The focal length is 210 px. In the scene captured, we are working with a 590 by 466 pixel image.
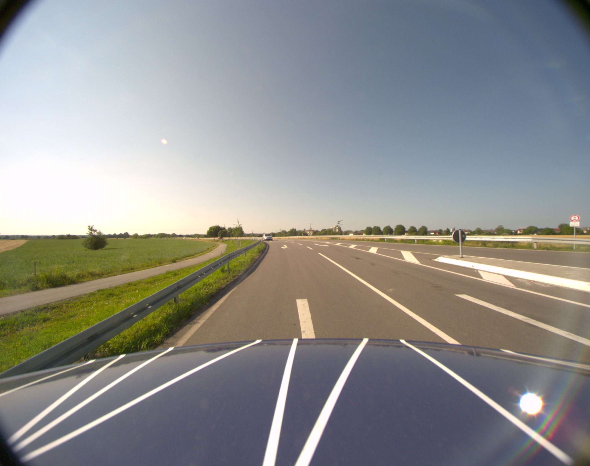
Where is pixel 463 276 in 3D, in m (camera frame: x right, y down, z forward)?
(5.60, 1.37, 6.93)

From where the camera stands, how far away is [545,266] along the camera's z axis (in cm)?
786

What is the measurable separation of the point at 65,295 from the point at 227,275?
7.37 m

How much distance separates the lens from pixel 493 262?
327 inches

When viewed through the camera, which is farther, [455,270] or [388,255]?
[388,255]

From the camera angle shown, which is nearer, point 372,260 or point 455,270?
point 455,270

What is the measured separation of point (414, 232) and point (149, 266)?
142 ft

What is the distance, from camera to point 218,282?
23.1ft

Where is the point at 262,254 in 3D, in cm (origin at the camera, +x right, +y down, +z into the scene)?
(-263, 146, 1606)

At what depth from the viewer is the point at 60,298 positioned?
823 cm

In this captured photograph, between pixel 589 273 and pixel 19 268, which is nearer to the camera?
pixel 589 273

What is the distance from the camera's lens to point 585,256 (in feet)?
32.6

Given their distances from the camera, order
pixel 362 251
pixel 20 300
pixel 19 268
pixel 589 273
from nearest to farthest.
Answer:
pixel 589 273
pixel 20 300
pixel 362 251
pixel 19 268

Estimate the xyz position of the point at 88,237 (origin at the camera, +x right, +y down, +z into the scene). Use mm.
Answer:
(-54589, 560, 54582)

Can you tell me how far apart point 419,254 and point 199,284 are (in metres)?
12.1

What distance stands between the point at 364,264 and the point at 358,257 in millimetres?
2714

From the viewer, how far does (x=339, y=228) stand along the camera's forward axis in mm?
46656

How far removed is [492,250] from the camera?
13.2m

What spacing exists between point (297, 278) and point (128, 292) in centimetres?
791

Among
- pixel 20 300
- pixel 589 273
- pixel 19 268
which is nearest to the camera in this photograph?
pixel 589 273

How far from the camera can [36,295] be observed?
9.09 m

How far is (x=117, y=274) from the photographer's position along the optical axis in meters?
14.9

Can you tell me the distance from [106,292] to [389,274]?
11513mm
